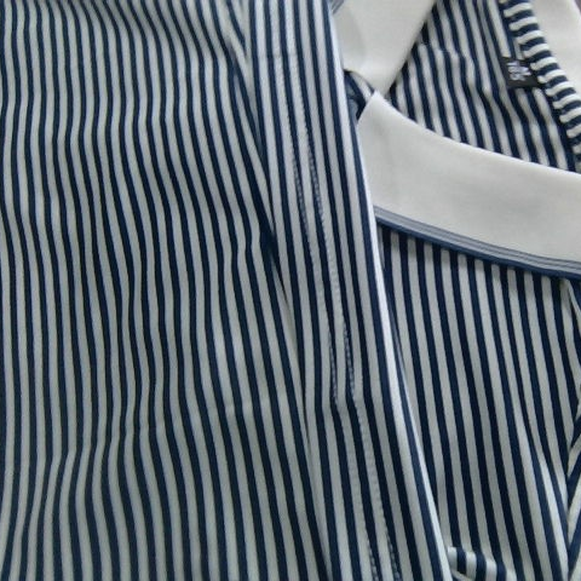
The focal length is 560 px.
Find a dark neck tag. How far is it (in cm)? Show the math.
Location: (519, 75)
Edge pixels: (504, 72), (534, 72)
Span in pixels = 534 − 504 = 30 px
Actual span ≈ 1.2 cm
Distance = focal length × actual span ÷ span in pixels = 560 × 1.2 ÷ 30 = 22.4 cm
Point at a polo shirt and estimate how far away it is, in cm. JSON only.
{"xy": [293, 350], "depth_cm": 20.4}
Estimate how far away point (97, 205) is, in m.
0.227
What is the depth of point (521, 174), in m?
0.211
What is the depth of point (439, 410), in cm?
19.6
